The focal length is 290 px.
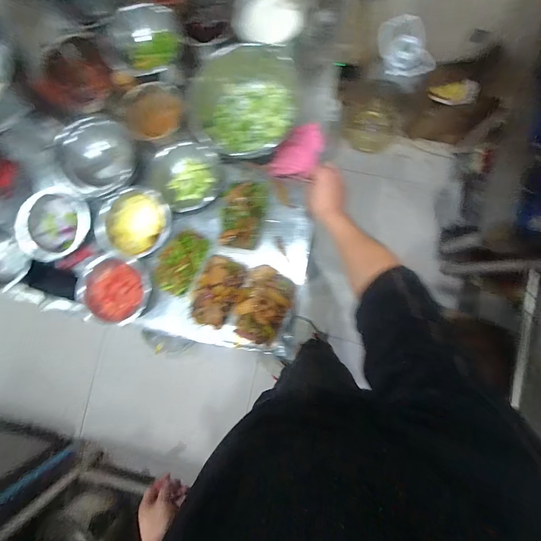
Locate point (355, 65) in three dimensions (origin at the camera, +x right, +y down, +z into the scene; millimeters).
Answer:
(340, -816, 1168)

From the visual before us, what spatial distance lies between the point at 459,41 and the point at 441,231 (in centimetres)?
70.7

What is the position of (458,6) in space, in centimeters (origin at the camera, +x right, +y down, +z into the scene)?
(63.7, -89.3, 99.3)

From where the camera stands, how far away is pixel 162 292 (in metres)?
0.646

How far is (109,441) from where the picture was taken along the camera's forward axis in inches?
58.20

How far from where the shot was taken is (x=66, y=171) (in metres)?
0.657

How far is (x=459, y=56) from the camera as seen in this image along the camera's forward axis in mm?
1119

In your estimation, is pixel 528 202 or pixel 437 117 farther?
pixel 437 117

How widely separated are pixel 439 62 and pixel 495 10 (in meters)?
0.200

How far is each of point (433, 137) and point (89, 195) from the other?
1.431m

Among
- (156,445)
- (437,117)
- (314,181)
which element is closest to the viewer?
(314,181)

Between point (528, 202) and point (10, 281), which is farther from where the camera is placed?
point (528, 202)

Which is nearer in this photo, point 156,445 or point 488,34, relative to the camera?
point 488,34

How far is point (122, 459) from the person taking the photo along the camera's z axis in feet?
4.794

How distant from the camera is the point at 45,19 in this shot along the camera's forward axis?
1.953 ft

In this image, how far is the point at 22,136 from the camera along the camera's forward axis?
0.669 meters

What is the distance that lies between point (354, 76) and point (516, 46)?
0.542m

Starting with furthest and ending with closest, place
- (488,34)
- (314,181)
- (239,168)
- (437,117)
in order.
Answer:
(437,117)
(488,34)
(239,168)
(314,181)

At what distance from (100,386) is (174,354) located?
0.660m

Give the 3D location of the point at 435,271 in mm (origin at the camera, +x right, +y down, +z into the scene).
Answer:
(763, 6, 1357)

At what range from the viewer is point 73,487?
3.873 feet

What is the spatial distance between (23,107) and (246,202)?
0.514m

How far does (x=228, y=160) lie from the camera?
2.087 feet
